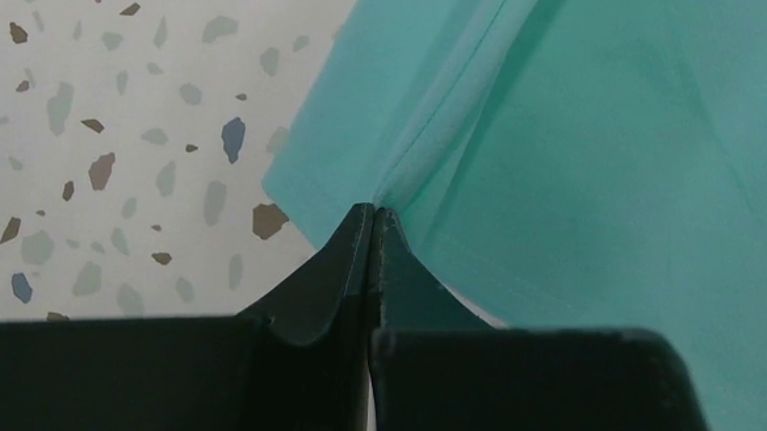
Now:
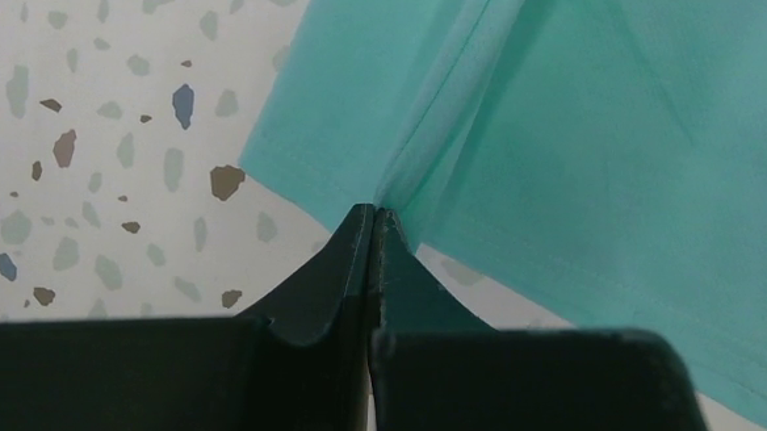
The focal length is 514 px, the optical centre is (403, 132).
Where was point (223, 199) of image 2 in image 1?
[264, 238]
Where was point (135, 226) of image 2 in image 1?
[167, 257]
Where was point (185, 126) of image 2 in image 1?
[232, 160]
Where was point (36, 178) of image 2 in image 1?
[66, 198]
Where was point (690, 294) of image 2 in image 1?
[748, 379]
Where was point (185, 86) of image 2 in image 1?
[237, 119]
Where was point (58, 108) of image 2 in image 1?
[100, 129]
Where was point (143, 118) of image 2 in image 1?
[189, 148]
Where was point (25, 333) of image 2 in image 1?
on the gripper
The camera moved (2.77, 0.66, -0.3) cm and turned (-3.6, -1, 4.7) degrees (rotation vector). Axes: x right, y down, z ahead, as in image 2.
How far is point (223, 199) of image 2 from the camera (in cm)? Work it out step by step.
In image 1: (264, 238)
Lens distortion: small
With the camera's turn undone = (264, 238) rotated by (3.6, 1, -4.7) degrees = (283, 215)
Disparity in x = 283 - 223 = 60 px
Pixels from centre = 283 - 403 = -120 px
Depth = (focal length * move right - pixels from centre * move ahead) / disparity = (514 * 2.77 - (-120) * (-0.3)) / 60 = (1423.78 - 36) / 60 = 1387.78 / 60 = 23.1 cm
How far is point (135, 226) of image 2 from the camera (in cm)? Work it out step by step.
In image 1: (167, 257)
Lens distortion: small
With the camera's turn undone = (167, 257) rotated by (3.6, 1, -4.7) degrees = (190, 241)
Disparity in x = 190 - 135 = 55 px
Pixels from centre = 190 - 403 = -213 px
Depth = (focal length * move right - pixels from centre * move ahead) / disparity = (514 * 2.77 - (-213) * (-0.3)) / 55 = (1423.78 - 63.9) / 55 = 1359.88 / 55 = 24.7 cm
